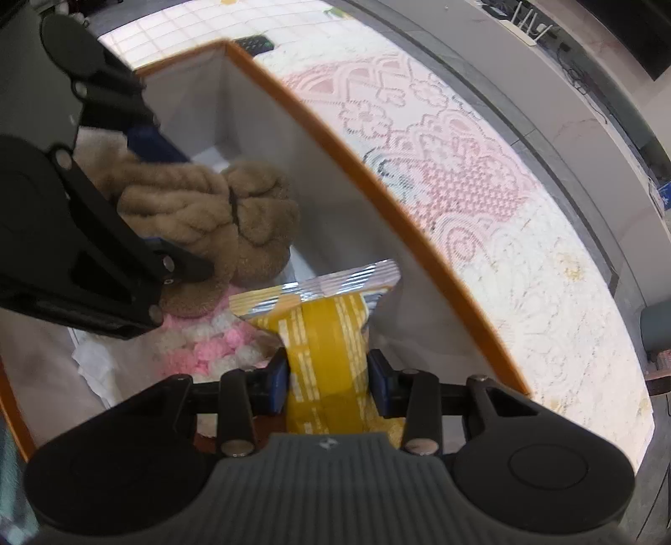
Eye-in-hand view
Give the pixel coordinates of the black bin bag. Black bin bag not found.
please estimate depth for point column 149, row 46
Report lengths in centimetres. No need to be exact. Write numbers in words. Twenty-nine centimetres.
